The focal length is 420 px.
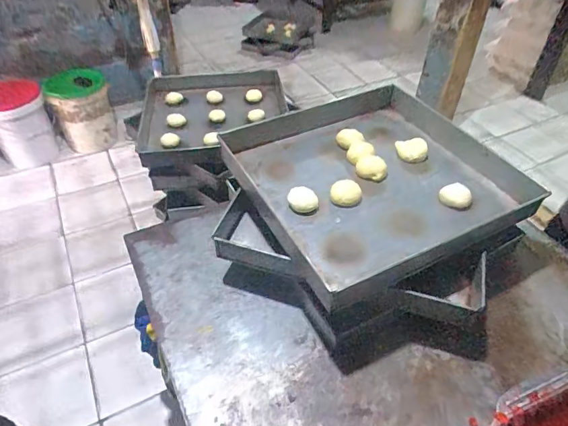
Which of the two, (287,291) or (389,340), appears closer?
(389,340)

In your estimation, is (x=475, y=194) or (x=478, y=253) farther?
(x=475, y=194)

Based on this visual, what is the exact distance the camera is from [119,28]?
7.267ft

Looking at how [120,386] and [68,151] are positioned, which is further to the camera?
[68,151]

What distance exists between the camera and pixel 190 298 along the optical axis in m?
0.79

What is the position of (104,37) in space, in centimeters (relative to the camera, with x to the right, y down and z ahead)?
(-91.4, -89.3, 214.3)

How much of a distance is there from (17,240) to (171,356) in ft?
5.17

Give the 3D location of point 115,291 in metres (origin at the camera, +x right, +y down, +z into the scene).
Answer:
(-0.679, 0.316, 1.694)

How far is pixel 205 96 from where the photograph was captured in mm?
1380

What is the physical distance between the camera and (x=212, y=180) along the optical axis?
1210mm

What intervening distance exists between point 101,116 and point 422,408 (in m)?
1.98

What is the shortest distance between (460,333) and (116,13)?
2101mm

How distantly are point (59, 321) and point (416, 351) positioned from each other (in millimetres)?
1453

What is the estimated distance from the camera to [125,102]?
6.914ft

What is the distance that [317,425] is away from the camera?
0.63m

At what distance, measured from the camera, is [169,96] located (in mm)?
1446

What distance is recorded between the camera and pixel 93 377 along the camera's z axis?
57.33 inches

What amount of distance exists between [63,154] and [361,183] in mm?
1940

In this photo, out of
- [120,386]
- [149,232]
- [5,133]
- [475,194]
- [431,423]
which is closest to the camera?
[431,423]

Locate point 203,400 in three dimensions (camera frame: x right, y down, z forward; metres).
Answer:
(-0.124, 0.289, 0.649)

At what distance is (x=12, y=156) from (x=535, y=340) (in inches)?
93.01

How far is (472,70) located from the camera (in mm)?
2481

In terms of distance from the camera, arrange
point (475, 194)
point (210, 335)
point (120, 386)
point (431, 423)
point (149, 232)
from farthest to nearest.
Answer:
point (120, 386)
point (149, 232)
point (475, 194)
point (210, 335)
point (431, 423)
